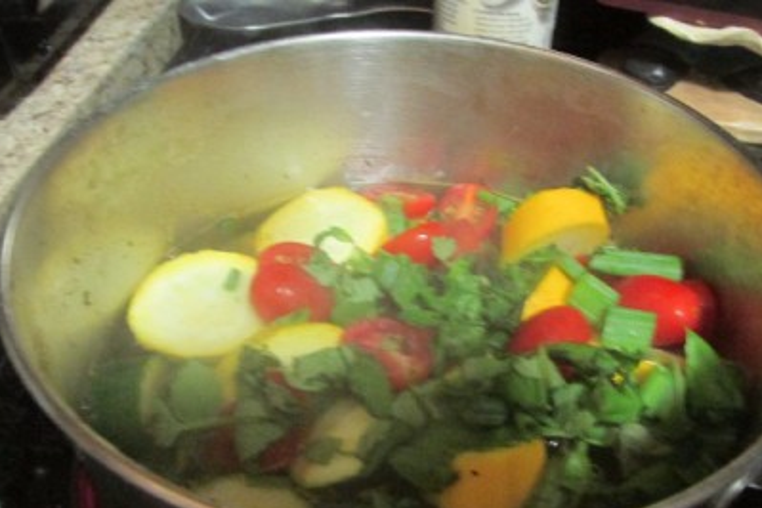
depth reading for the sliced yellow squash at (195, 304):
465 millimetres
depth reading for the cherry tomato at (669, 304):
463 millimetres
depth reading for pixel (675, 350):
461 millimetres
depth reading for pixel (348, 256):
488 millimetres
